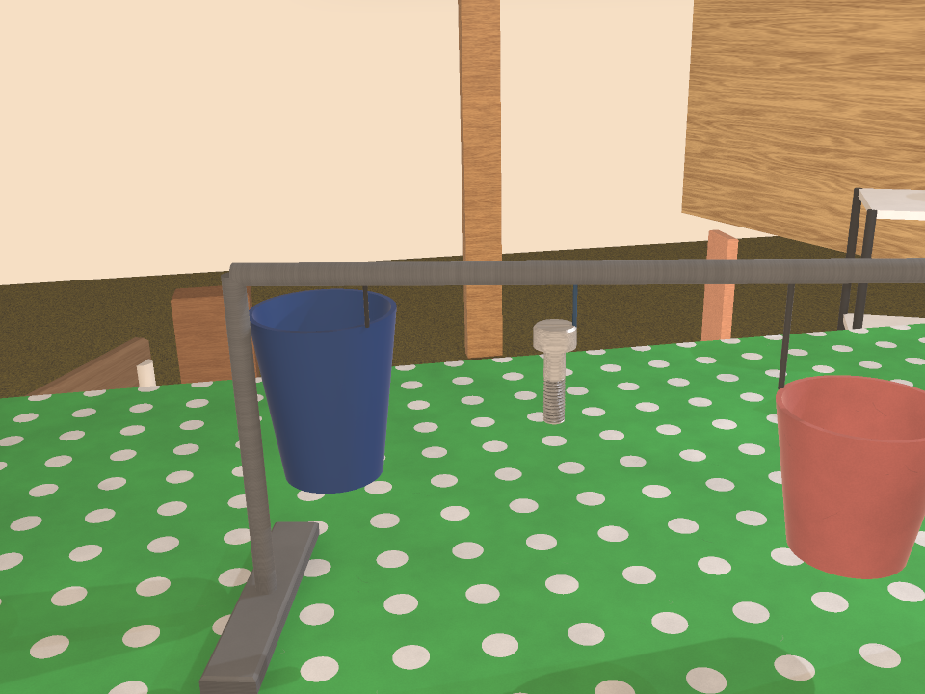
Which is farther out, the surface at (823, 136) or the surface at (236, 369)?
surface at (823, 136)
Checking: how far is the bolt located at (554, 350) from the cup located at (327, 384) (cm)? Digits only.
12.3
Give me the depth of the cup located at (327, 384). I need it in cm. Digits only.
49.7
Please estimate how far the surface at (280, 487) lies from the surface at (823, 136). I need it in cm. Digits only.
504.3
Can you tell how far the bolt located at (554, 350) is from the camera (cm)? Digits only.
48.0
